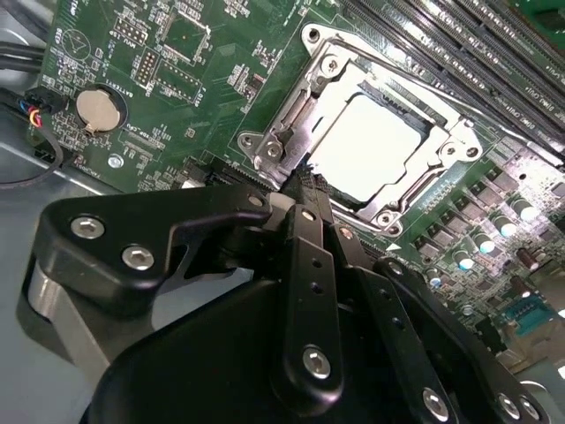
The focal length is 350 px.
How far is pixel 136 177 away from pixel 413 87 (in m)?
0.143

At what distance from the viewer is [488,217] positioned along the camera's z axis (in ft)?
0.618

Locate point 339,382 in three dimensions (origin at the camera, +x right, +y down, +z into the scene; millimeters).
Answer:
(10, 30, 61)

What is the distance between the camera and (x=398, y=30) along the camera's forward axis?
0.462 feet

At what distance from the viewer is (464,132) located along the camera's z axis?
0.162 m

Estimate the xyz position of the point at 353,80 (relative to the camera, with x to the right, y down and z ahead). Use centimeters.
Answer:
(3.1, -5.5, 14.7)

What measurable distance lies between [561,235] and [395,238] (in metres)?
0.091

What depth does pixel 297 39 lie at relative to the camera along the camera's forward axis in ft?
0.480

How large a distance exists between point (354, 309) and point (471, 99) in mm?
118

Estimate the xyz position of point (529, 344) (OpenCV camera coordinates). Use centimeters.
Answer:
(15.3, 8.3, 21.3)

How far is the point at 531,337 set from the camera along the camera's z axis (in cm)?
21.4

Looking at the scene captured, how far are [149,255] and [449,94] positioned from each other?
145 millimetres

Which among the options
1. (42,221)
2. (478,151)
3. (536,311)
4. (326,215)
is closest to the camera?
(42,221)

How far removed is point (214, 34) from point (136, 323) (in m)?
0.124

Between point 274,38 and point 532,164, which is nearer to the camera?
point 274,38

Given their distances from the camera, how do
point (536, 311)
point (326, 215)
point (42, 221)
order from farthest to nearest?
1. point (536, 311)
2. point (326, 215)
3. point (42, 221)

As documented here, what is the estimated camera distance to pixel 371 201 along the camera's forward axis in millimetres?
178

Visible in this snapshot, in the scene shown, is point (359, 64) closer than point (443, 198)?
Yes

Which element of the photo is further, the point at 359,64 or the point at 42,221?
the point at 359,64

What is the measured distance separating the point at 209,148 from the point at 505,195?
154mm

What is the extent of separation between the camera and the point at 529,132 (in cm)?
16.0

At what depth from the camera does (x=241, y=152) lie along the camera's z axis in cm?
17.5

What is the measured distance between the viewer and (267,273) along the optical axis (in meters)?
0.106
